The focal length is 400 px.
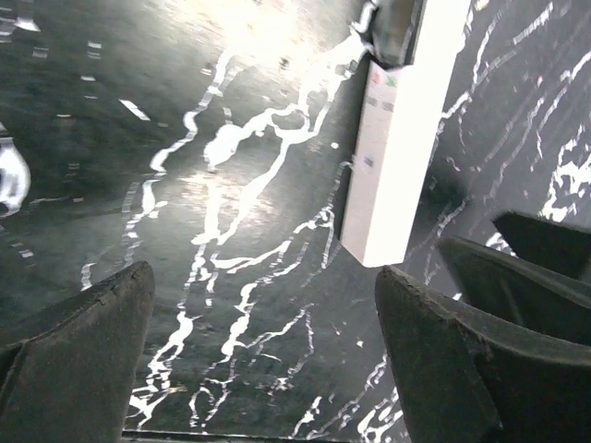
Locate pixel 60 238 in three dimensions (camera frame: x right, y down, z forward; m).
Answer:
(-0.104, 0.008, 0.170)

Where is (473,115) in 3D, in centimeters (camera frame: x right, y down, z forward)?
(10.1, -6.0, 23.3)

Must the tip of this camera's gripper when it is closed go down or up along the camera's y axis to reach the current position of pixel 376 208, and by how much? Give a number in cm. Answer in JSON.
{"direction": "up", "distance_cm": 2.6}

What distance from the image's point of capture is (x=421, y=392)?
107 millimetres

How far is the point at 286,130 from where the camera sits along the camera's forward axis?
191 mm

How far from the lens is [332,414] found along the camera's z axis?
313 millimetres

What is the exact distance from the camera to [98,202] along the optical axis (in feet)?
0.56

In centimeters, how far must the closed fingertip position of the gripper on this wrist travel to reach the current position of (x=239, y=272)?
7.1

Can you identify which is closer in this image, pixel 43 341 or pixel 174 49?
pixel 43 341

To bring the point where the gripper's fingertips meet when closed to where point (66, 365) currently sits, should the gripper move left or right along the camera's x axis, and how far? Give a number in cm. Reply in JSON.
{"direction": "left", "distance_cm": 3.7}

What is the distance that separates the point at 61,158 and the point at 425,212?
0.20 meters

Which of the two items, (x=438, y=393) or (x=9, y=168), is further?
(x=9, y=168)

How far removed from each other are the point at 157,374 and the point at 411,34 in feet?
0.71

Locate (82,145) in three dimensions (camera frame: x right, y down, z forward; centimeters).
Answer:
(-8.7, -3.1, 15.8)

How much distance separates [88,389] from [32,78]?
0.379 feet

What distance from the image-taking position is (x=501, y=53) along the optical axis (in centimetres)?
22.1

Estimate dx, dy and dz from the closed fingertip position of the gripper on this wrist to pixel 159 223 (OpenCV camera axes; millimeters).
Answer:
(-53, -18, 37)

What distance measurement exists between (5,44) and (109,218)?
7.6 cm

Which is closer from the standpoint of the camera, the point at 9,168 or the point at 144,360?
the point at 9,168

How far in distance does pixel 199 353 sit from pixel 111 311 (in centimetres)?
13.7

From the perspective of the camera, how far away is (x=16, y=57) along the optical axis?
0.14 metres

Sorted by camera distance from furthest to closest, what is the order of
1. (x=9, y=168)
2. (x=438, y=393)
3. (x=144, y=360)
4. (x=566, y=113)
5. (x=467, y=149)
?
(x=566, y=113), (x=467, y=149), (x=144, y=360), (x=9, y=168), (x=438, y=393)

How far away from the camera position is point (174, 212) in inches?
7.34

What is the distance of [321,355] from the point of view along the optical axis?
27.6 centimetres

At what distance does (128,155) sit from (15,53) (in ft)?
0.17

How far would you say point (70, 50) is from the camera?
0.14 metres

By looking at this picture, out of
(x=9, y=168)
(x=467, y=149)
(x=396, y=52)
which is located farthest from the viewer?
(x=467, y=149)
